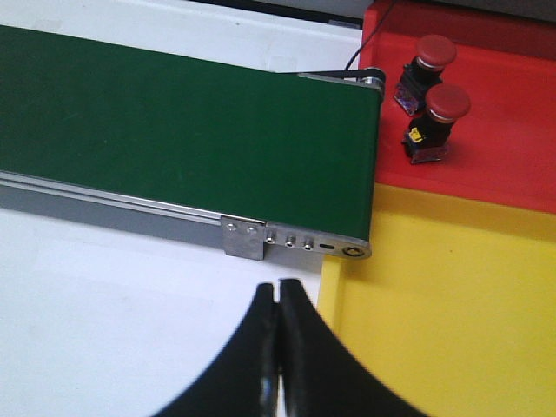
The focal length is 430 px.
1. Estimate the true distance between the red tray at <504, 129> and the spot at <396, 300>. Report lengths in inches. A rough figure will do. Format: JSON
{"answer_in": 9}
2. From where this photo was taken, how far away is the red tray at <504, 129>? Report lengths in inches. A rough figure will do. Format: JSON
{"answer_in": 18}
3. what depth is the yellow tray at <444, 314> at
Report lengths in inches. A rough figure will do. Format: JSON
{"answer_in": 14}
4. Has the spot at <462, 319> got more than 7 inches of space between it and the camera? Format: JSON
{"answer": true}
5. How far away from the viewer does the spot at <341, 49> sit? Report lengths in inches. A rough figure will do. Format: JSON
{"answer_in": 20}
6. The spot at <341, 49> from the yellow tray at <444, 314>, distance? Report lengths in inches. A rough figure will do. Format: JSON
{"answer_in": 13}
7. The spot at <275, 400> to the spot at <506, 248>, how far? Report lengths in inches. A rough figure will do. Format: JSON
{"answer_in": 15}
